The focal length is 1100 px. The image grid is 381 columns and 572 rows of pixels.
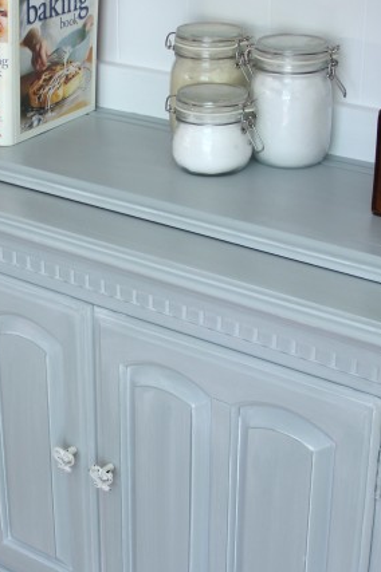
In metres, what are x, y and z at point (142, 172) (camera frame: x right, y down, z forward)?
(-0.07, -0.17, 1.68)

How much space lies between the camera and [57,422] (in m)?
1.71

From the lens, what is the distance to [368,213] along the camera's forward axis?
5.01 ft

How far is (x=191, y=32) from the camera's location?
5.62 feet

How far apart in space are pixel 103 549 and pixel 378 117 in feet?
2.61

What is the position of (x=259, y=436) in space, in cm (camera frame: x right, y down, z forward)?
(9, 20, 147)

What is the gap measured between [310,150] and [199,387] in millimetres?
410

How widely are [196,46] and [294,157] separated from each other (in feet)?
0.75

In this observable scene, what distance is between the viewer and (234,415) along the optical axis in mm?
1486

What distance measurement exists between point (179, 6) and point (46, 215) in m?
0.48

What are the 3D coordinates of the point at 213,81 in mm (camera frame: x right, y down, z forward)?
(36, -317, 1695)

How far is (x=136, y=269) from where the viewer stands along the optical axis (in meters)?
1.46

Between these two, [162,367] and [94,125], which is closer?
[162,367]

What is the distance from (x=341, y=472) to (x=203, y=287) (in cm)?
29

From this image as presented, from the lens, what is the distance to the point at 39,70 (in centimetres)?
180

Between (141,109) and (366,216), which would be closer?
(366,216)

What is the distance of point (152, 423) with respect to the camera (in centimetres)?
159

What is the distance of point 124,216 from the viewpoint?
1.58 metres

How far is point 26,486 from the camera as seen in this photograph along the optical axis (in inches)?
71.5

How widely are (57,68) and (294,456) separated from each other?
2.57ft
